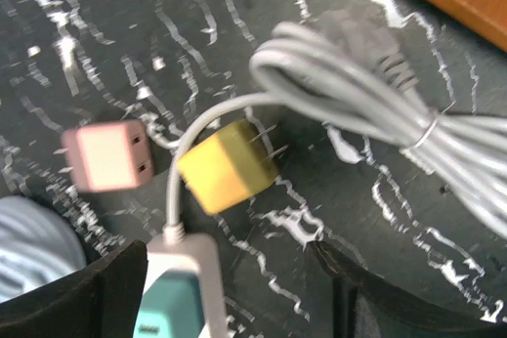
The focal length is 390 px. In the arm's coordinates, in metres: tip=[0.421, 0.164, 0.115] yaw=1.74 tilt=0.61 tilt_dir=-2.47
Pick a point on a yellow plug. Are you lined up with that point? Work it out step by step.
Yellow plug: at (229, 168)
Spot straight below the gripper: (279, 179)
Offset right in the picture ≈ -0.023 m
Offset up in the picture ≈ 0.012 m
Picture right, in the arm's axes = (cos(yaw), sin(yaw)) = (cos(1.74), sin(1.74)) = (-0.168, 0.986)
Picture up, in the arm's axes = (-sin(yaw), cos(yaw)) = (-0.986, -0.168)
Move = offset right * picture right + offset up * picture up = -0.023 * (-0.168, 0.986) + 0.012 * (-0.986, -0.168) = (-0.008, -0.025) m
Goal = tip + move = (0.421, 0.164) + (-0.008, -0.025) = (0.413, 0.139) m
Length of the move = sqrt((-0.008)^2 + (-0.025)^2) = 0.026 m
Lined up (within 0.02 m)? 0.026 >= 0.02, so no
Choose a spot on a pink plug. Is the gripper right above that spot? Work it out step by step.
Pink plug: at (106, 155)
Spot straight below the gripper: (279, 179)
Offset right in the picture ≈ -0.101 m
Offset up in the picture ≈ 0.013 m
Picture right, in the arm's axes = (cos(yaw), sin(yaw)) = (cos(1.74), sin(1.74)) = (-0.168, 0.986)
Picture up, in the arm's axes = (-sin(yaw), cos(yaw)) = (-0.986, -0.168)
Move = offset right * picture right + offset up * picture up = -0.101 * (-0.168, 0.986) + 0.013 * (-0.986, -0.168) = (0.004, -0.102) m
Goal = tip + move = (0.421, 0.164) + (0.004, -0.102) = (0.425, 0.062) m
Length of the move = sqrt(0.004^2 + (-0.102)^2) = 0.102 m
Lined up (within 0.02 m)? 0.102 >= 0.02, so no
